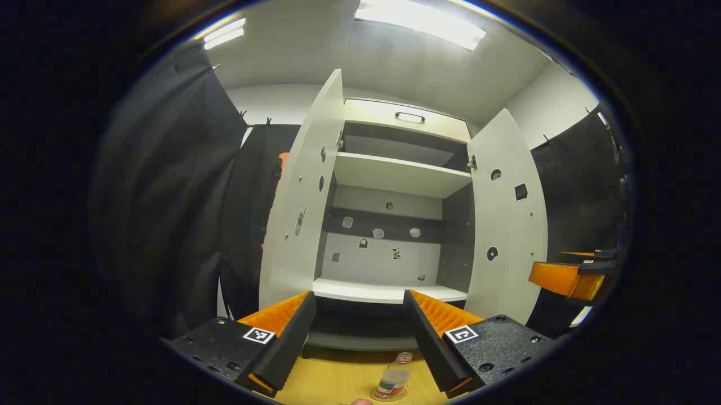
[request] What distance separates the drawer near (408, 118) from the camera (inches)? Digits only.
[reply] 22
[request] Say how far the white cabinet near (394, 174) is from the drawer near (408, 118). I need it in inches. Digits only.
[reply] 10
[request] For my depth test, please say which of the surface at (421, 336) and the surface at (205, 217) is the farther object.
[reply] surface at (205, 217)
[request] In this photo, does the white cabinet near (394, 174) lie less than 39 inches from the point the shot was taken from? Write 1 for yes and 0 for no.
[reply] 1
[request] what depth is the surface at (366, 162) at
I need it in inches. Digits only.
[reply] 22
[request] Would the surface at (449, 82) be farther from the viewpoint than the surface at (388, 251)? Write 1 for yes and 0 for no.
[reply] 1
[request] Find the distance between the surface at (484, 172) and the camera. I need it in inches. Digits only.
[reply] 18
